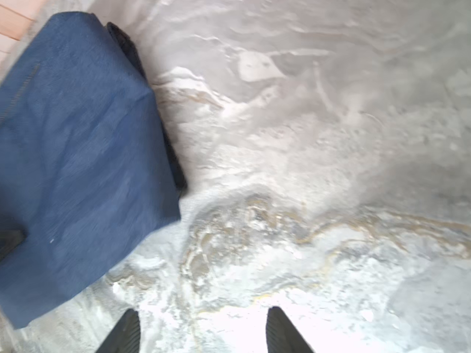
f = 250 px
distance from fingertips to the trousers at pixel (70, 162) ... 0.21 m.
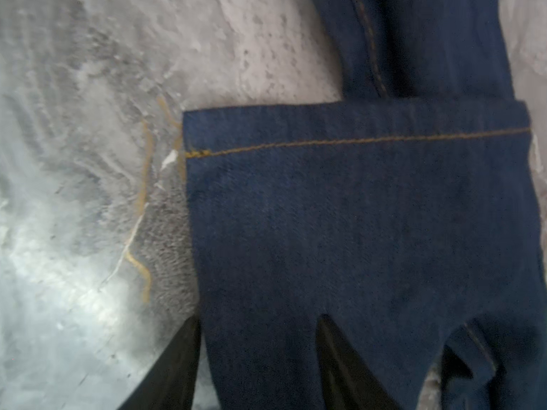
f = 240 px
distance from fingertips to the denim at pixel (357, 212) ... 0.06 m.
